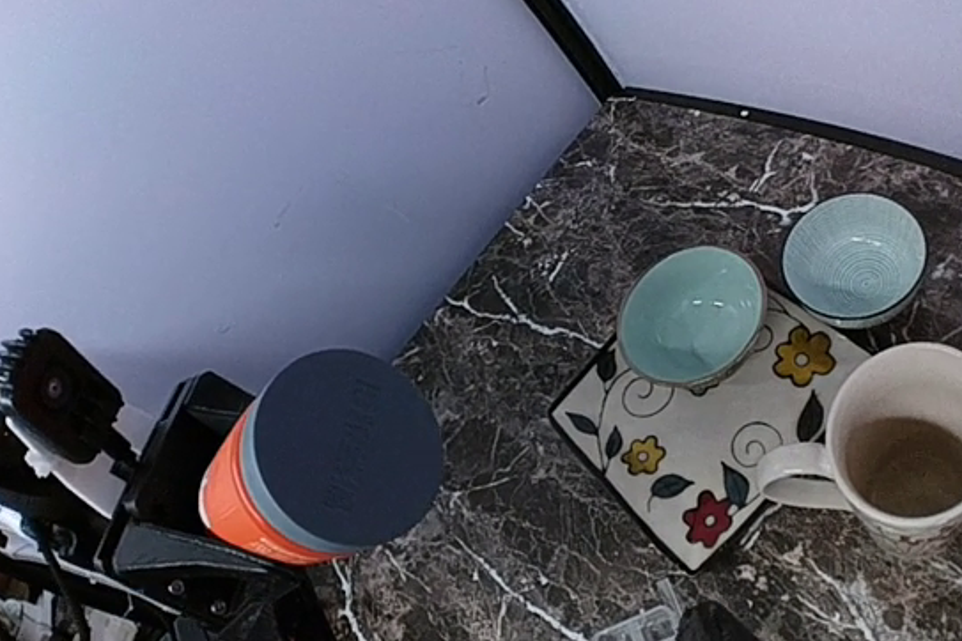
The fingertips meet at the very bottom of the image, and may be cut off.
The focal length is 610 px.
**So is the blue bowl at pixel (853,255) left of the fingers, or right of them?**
right

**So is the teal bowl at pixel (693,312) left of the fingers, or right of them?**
right

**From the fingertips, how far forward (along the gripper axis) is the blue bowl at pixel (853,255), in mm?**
331 mm

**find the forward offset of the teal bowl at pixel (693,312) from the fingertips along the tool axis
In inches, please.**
14.3 in

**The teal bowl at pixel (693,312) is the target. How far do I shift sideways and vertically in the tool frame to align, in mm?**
right 167 mm, down 100 mm

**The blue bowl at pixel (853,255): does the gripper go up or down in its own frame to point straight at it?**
down

